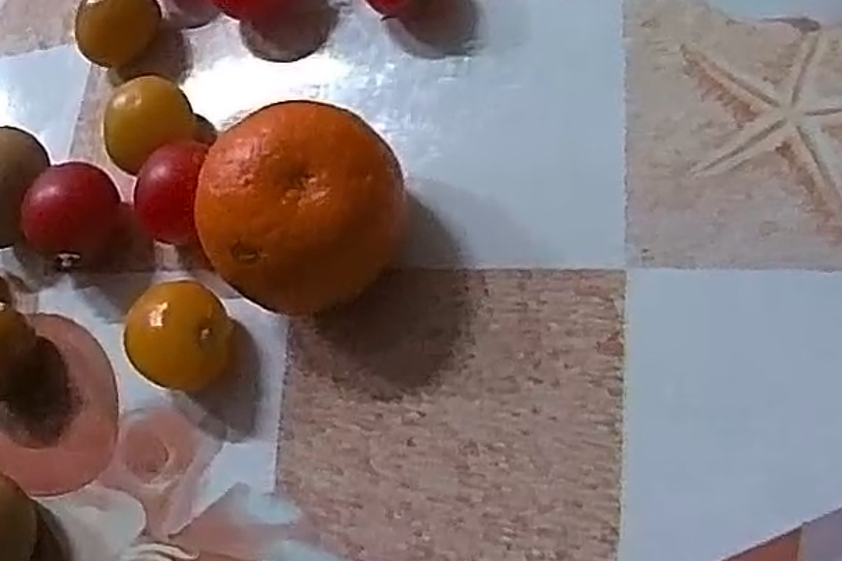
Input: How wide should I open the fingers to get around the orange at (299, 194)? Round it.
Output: 4 centimetres.
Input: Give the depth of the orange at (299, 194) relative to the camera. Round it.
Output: 14 centimetres.
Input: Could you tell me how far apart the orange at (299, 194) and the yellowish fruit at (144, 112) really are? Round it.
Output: 5 centimetres.
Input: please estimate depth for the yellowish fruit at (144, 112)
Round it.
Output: 16 centimetres.
